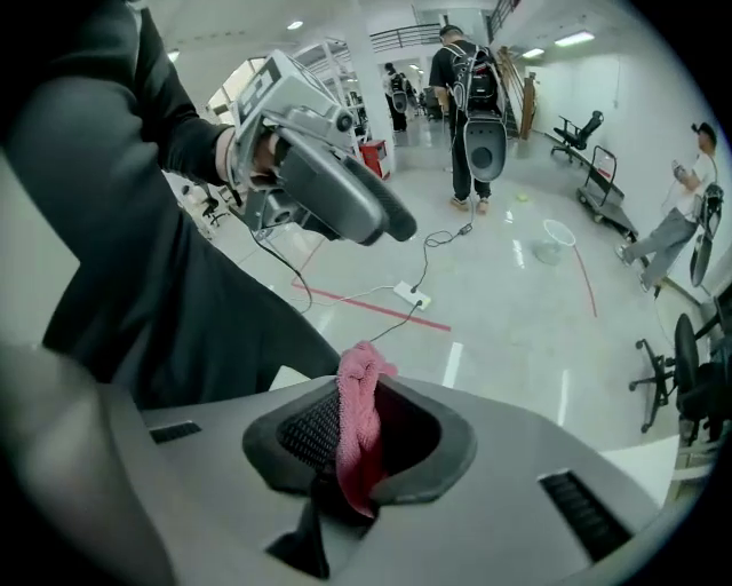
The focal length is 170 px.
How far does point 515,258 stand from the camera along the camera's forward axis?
3.534 feet

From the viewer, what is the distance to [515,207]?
4.497 ft

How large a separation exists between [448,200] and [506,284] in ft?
3.63

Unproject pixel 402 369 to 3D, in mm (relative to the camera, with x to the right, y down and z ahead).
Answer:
(217, 435, 888)

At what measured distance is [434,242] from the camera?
4.377 feet

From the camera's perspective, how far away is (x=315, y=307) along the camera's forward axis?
1.24 m

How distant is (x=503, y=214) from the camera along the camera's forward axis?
1.35 metres

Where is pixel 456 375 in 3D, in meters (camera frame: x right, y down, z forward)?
(0.502, 0.458, 0.798)

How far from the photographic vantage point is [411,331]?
0.99m

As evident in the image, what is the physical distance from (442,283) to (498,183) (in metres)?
1.83

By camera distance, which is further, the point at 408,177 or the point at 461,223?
the point at 408,177

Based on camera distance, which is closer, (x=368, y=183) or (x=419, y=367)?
(x=368, y=183)

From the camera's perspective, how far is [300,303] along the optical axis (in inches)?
50.53

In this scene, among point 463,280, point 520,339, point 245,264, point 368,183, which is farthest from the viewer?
point 245,264

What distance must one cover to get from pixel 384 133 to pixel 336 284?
223.7cm

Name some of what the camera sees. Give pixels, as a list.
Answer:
- cloth [358, 426]

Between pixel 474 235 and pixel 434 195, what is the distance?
75.9 cm

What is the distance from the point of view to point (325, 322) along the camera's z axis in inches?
45.29
